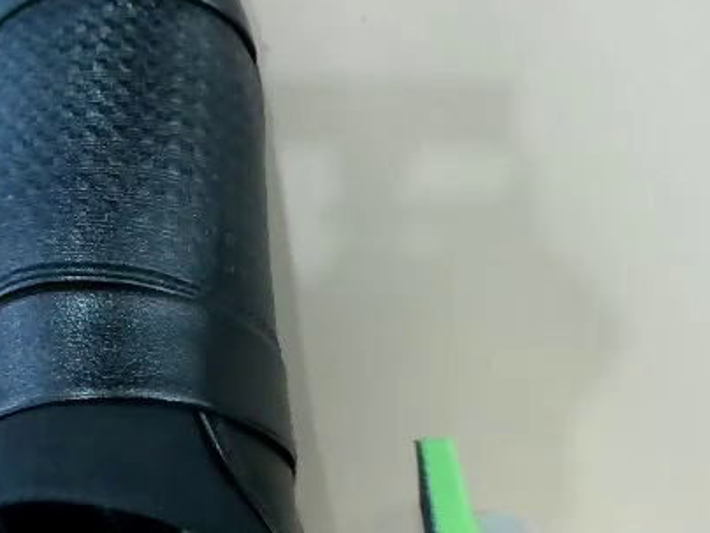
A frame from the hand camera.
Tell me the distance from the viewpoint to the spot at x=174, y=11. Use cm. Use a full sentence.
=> The spot at x=174, y=11 lies at roughly 13.7 cm from the camera.
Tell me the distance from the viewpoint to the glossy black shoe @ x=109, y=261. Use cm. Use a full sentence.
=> The glossy black shoe @ x=109, y=261 lies at roughly 11.5 cm from the camera.
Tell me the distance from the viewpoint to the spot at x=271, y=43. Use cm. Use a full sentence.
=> The spot at x=271, y=43 lies at roughly 17.9 cm from the camera.
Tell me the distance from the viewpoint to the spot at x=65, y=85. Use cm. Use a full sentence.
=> The spot at x=65, y=85 lies at roughly 12.7 cm from the camera.
